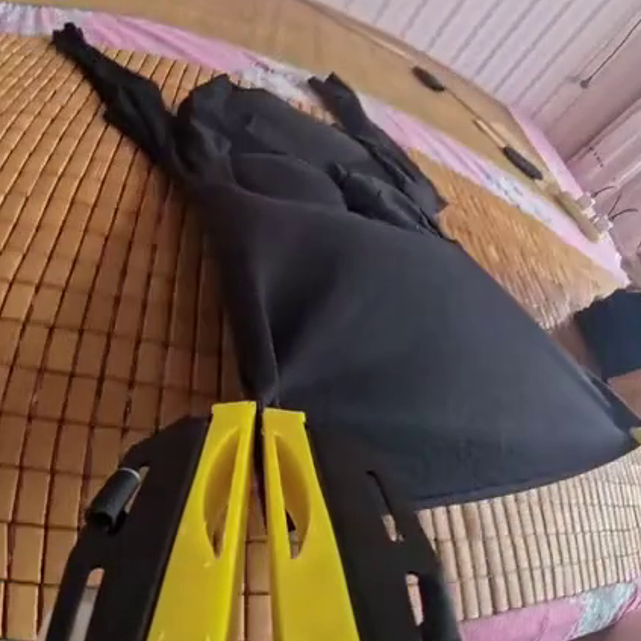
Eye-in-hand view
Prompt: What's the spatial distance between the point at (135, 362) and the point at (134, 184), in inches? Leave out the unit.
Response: 8.9

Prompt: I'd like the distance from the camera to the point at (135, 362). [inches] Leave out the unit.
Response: 12.4

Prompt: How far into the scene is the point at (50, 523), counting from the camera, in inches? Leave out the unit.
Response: 8.6

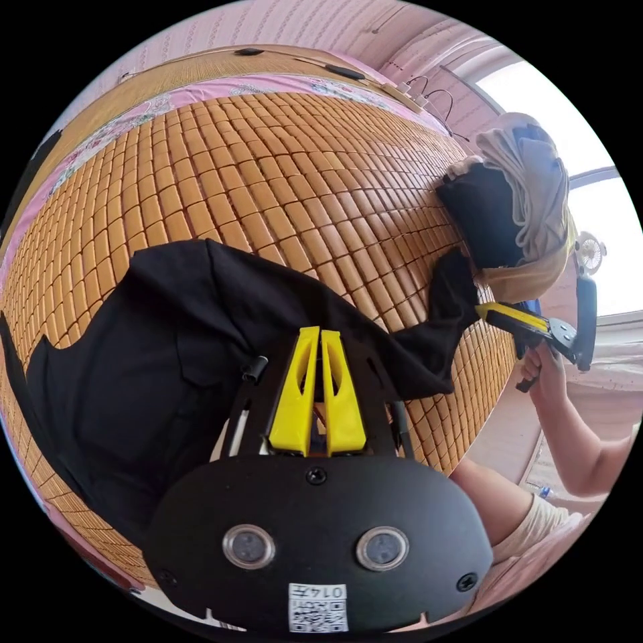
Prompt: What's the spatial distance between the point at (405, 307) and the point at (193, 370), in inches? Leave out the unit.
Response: 9.3

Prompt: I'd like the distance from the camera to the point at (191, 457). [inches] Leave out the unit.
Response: 4.8

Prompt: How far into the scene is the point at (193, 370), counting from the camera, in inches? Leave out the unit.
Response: 5.2

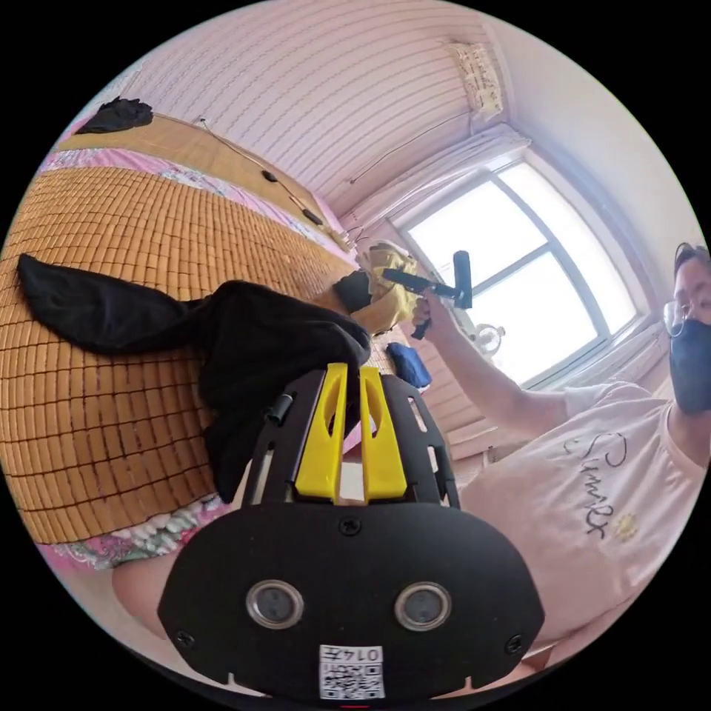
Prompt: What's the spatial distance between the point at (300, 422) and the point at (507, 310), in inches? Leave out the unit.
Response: 80.5

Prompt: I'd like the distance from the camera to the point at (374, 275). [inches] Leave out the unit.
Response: 27.6

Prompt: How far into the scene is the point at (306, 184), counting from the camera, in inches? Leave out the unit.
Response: 56.9

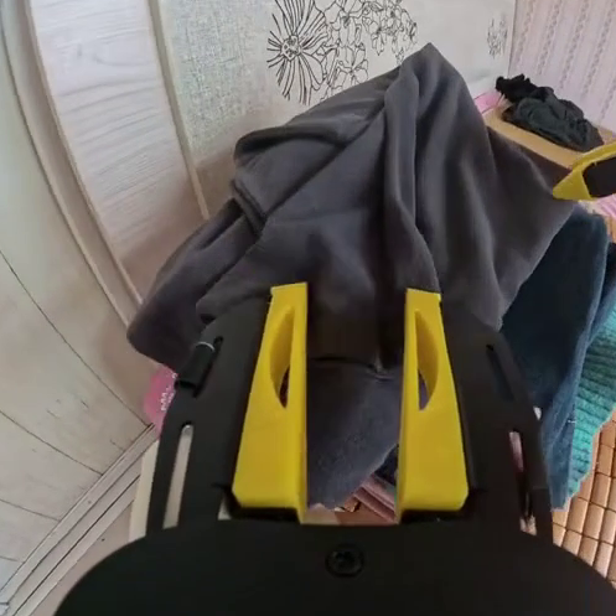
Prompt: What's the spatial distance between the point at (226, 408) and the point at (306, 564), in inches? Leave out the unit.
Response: 1.6

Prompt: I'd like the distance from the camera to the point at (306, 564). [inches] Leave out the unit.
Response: 1.9

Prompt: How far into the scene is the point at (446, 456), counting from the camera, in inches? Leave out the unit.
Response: 2.6

